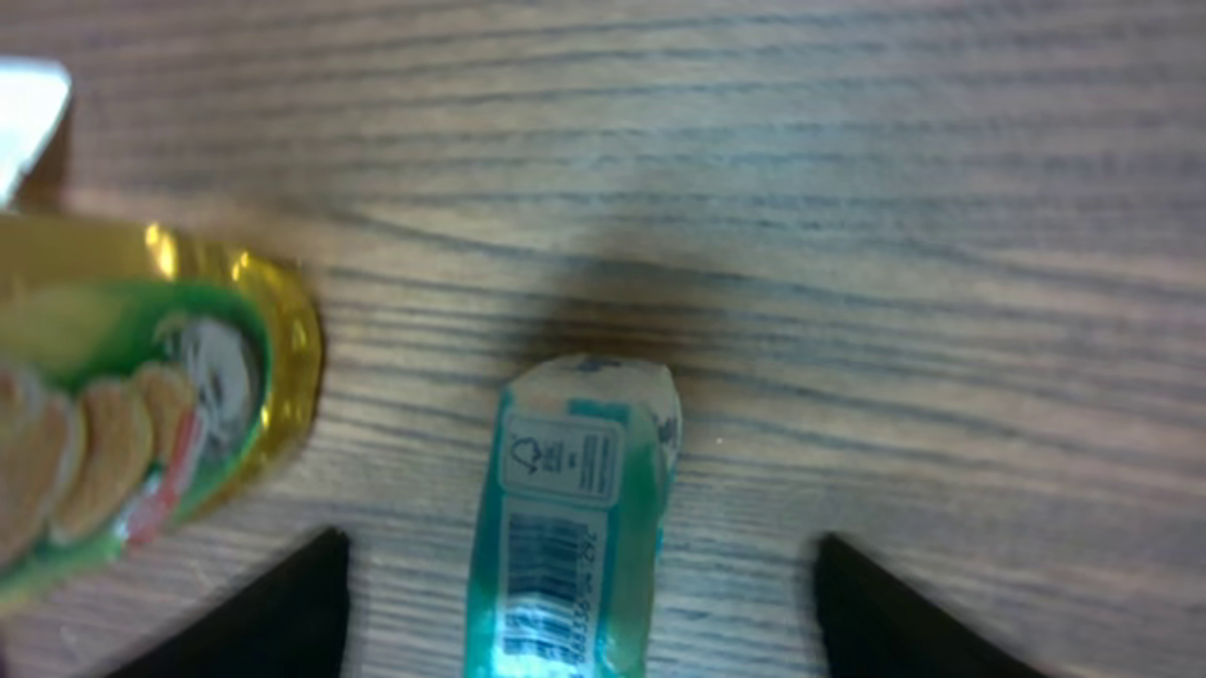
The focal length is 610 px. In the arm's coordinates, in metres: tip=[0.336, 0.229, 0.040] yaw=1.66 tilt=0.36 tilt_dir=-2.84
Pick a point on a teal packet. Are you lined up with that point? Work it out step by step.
Teal packet: pixel (588, 426)
Going straight down, the gripper lands at: (596, 560)
Gap right in the image ~ -0.001 m
Gap up in the image ~ 0.023 m
Image right, in the arm's axes = (cos(yaw), sin(yaw)) = (cos(1.66), sin(1.66)) = (-0.089, 0.996)
Image up, in the arm's axes = (-sin(yaw), cos(yaw)) = (-0.996, -0.089)
Move = gap right * image right + gap up * image up = -0.001 * (-0.089, 0.996) + 0.023 * (-0.996, -0.089) = (-0.023, -0.003) m
Target = tip + move = (0.336, 0.229) + (-0.023, -0.003) = (0.313, 0.226) m
Length of the move = sqrt((-0.023)**2 + (-0.003)**2) = 0.023 m
Lined up (within 0.02 m)? 0.023 >= 0.02, so no
